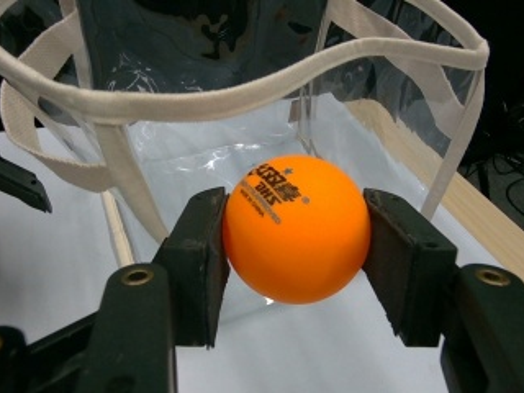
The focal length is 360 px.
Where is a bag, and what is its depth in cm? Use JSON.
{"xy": [218, 103], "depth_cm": 12.5}
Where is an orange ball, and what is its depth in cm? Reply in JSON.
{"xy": [297, 225], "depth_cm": 8.4}
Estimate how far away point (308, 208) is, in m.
0.085
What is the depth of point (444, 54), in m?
0.192
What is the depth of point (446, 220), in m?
0.386
